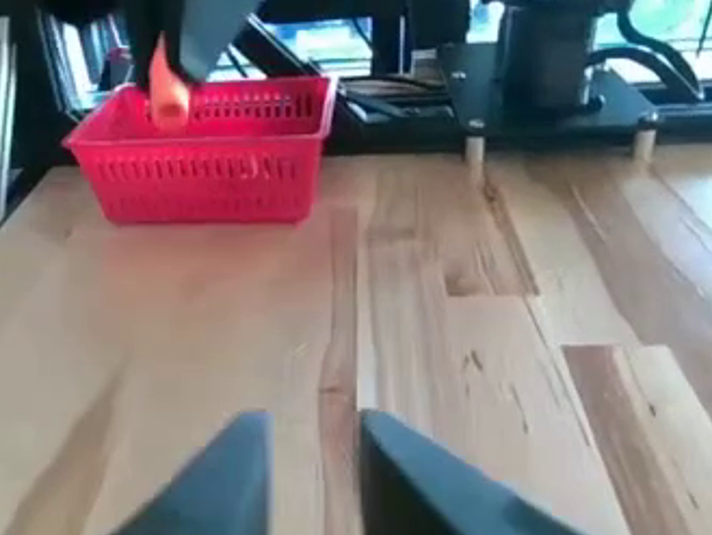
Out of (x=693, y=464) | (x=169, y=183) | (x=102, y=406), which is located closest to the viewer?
(x=693, y=464)

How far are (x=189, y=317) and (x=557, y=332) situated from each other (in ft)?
0.554

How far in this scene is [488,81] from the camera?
21.29 inches

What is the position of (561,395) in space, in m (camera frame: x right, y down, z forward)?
(0.080, 0.051, 0.287)

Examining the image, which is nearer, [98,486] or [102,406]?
[98,486]

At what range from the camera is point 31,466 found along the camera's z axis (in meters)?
0.249

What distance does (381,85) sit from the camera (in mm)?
585

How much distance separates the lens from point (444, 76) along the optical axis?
0.568 meters

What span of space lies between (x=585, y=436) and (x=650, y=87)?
13.46 inches

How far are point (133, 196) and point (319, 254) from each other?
0.117 m

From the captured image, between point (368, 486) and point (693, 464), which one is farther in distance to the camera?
point (693, 464)

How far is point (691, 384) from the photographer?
294 mm

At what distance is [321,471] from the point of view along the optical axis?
0.250 meters

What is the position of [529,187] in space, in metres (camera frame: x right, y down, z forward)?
(0.103, -0.048, 0.450)

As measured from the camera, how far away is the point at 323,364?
0.996ft

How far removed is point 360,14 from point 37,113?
0.450 m

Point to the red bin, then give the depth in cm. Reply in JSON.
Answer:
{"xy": [208, 154], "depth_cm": 38.7}

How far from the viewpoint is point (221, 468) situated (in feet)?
0.260
